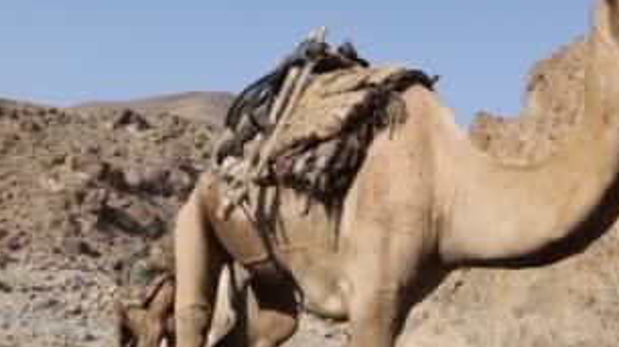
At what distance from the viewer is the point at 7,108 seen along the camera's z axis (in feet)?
138

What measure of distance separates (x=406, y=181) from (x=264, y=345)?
2033 millimetres

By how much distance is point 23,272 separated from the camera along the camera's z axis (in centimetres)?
2656

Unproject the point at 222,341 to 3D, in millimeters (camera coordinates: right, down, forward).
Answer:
(-503, 971, 6068)

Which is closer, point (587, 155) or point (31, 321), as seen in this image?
point (587, 155)

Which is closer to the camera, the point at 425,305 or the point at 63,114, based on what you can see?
the point at 425,305

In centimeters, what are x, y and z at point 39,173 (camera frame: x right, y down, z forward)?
(-877, 0, 3442)

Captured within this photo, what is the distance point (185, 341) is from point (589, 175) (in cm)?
264

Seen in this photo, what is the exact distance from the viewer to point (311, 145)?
4680 millimetres

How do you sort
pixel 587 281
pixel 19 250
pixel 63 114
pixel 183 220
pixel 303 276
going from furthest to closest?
pixel 63 114
pixel 19 250
pixel 587 281
pixel 183 220
pixel 303 276

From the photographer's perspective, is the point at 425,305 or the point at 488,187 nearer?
the point at 488,187

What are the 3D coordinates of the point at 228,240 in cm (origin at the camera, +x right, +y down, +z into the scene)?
(-42, 34, 542)

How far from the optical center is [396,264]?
4231 millimetres

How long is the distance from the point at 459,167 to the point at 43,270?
24160mm

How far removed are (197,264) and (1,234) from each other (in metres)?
25.9

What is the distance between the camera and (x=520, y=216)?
4.05 meters

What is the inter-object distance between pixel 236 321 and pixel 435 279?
1.95 m

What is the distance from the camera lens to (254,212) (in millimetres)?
5076

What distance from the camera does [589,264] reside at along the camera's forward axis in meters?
18.8

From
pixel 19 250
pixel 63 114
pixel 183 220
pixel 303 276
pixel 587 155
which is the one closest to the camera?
pixel 587 155

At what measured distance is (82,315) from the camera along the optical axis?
2295 cm

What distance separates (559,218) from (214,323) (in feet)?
9.20

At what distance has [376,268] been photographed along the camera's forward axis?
13.9ft
